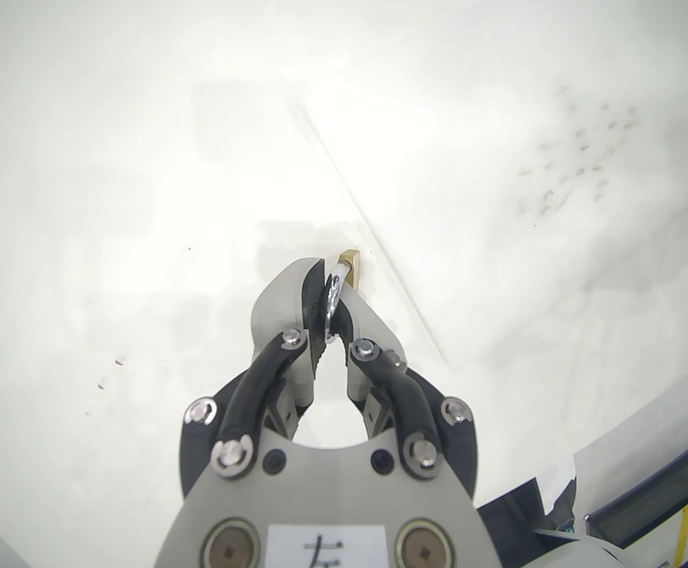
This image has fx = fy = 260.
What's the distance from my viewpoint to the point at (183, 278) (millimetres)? Somewhere near 155 mm.
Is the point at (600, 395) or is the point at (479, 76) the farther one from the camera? My answer is the point at (600, 395).
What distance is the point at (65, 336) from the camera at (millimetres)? It's 154 mm away.
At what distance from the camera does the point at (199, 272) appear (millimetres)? Close to 155 mm.
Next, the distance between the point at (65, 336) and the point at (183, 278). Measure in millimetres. 89 mm or so.
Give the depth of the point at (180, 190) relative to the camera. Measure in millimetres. About 145 mm.
